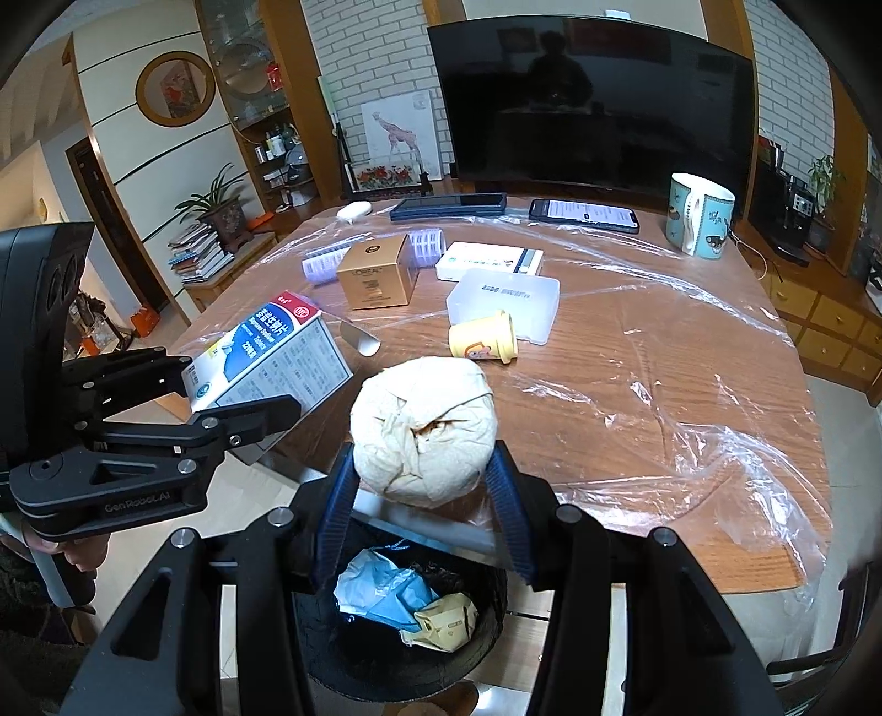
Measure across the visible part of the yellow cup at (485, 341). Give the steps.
Actual span ~ 4.6 cm
Edges: (450, 350), (515, 334)
Apparent span = sqrt((515 - 450)**2 + (350 - 334)**2) = 67 px
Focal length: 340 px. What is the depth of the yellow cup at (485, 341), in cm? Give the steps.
Depth = focal length * actual span / apparent span = 340 * 4.6 / 67 = 23.3 cm
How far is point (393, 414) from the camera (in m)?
0.116
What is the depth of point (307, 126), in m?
1.392
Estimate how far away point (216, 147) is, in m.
1.374
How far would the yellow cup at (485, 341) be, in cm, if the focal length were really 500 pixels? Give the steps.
Depth = focal length * actual span / apparent span = 500 * 4.6 / 67 = 34.3 cm
